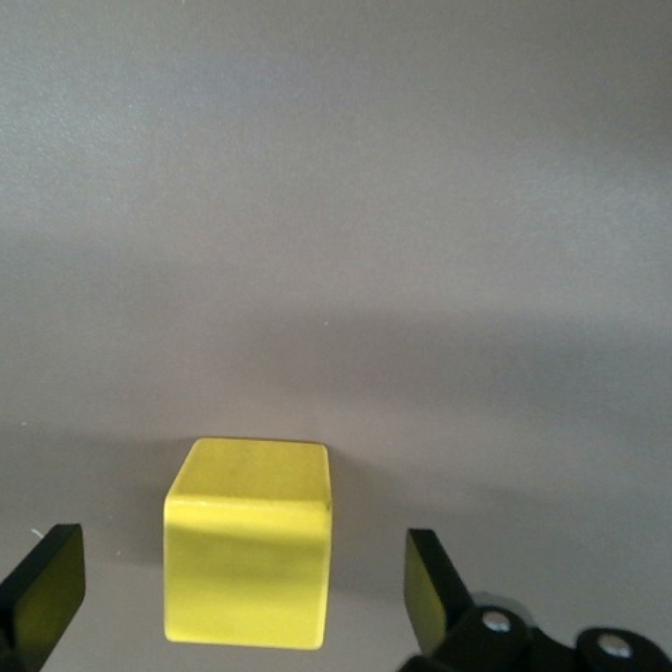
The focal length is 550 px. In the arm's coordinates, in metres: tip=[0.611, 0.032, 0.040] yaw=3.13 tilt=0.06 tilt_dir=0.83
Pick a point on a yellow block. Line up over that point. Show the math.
Yellow block: at (248, 543)
Where the gripper would land: (249, 542)
Gap right in the image ≈ 0.000 m
Gap up in the image ≈ 0.002 m
Image right, in the arm's axes = (cos(yaw), sin(yaw)) = (cos(3.13), sin(3.13)) = (-1.000, 0.012)
Image up, in the arm's axes = (-sin(yaw), cos(yaw)) = (-0.012, -1.000)
Move = gap right × image right + gap up × image up = 0.000 × (-1.000, 0.012) + 0.002 × (-0.012, -1.000) = (0.000, -0.002) m
Goal = tip + move = (0.611, 0.032) + (0.000, -0.002) = (0.611, 0.030) m
Length of the move = √(0.000² + (-0.002)²) = 0.002 m
Lined up already (within 0.02 m)? 0.002 < 0.02, so yes
